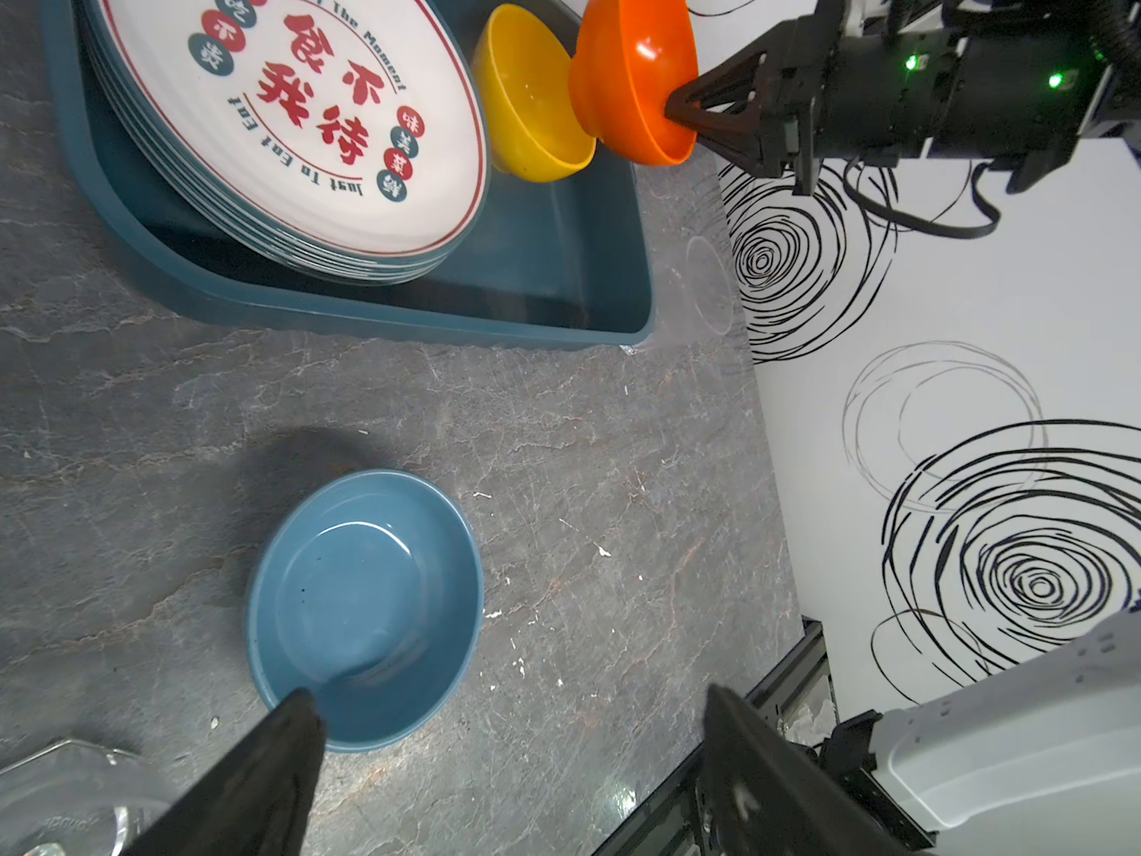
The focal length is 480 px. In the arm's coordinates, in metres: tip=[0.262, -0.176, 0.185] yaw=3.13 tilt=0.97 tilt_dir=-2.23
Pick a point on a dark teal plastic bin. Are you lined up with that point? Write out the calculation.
Dark teal plastic bin: pixel (545, 280)
Where the gripper would land if lowered vertically: (269, 635)
Error right in the image ≈ 0.191 m
Error up in the image ≈ 0.243 m
Image right, in the arm's axes = (cos(yaw), sin(yaw)) = (cos(3.13), sin(3.13)) = (-1.000, 0.012)
Image up, in the arm's axes = (-sin(yaw), cos(yaw)) = (-0.012, -1.000)
Move = error right × image right + error up × image up = 0.191 × (-1.000, 0.012) + 0.243 × (-0.012, -1.000) = (-0.194, -0.241) m
Goal = tip + move = (0.262, -0.176) + (-0.194, -0.241) = (0.068, -0.417) m
Distance to move = √((-0.194)² + (-0.241)²) = 0.309 m
Lined up (within 0.02 m)? 0.309 ≥ 0.02, so no
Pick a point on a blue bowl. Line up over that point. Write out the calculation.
Blue bowl: pixel (364, 598)
Where the gripper would land if lowered vertically: (269, 635)
Error right in the image ≈ 0.055 m
Error up in the image ≈ 0.011 m
Image right, in the arm's axes = (cos(yaw), sin(yaw)) = (cos(3.13), sin(3.13)) = (-1.000, 0.012)
Image up, in the arm's axes = (-sin(yaw), cos(yaw)) = (-0.012, -1.000)
Move = error right × image right + error up × image up = 0.055 × (-1.000, 0.012) + 0.011 × (-0.012, -1.000) = (-0.055, -0.010) m
Goal = tip + move = (0.262, -0.176) + (-0.055, -0.010) = (0.207, -0.186) m
Distance to move = √((-0.055)² + (-0.010)²) = 0.056 m
Lined up before the move (within 0.02 m)? 0.056 ≥ 0.02, so no
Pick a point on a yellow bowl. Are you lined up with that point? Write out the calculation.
Yellow bowl: pixel (540, 144)
Where the gripper would land if lowered vertically: (269, 635)
Error right in the image ≈ 0.145 m
Error up in the image ≈ 0.312 m
Image right, in the arm's axes = (cos(yaw), sin(yaw)) = (cos(3.13), sin(3.13)) = (-1.000, 0.012)
Image up, in the arm's axes = (-sin(yaw), cos(yaw)) = (-0.012, -1.000)
Move = error right × image right + error up × image up = 0.145 × (-1.000, 0.012) + 0.312 × (-0.012, -1.000) = (-0.149, -0.310) m
Goal = tip + move = (0.262, -0.176) + (-0.149, -0.310) = (0.113, -0.486) m
Distance to move = √((-0.149)² + (-0.310)²) = 0.344 m
Lined up (within 0.02 m)? 0.344 ≥ 0.02, so no
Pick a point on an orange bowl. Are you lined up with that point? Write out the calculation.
Orange bowl: pixel (640, 46)
Where the gripper would land if lowered vertically: (269, 635)
Error right in the image ≈ 0.165 m
Error up in the image ≈ 0.345 m
Image right, in the arm's axes = (cos(yaw), sin(yaw)) = (cos(3.13), sin(3.13)) = (-1.000, 0.012)
Image up, in the arm's axes = (-sin(yaw), cos(yaw)) = (-0.012, -1.000)
Move = error right × image right + error up × image up = 0.165 × (-1.000, 0.012) + 0.345 × (-0.012, -1.000) = (-0.169, -0.343) m
Goal = tip + move = (0.262, -0.176) + (-0.169, -0.343) = (0.093, -0.519) m
Distance to move = √((-0.169)² + (-0.343)²) = 0.382 m
Lined up (within 0.02 m)? 0.382 ≥ 0.02, so no
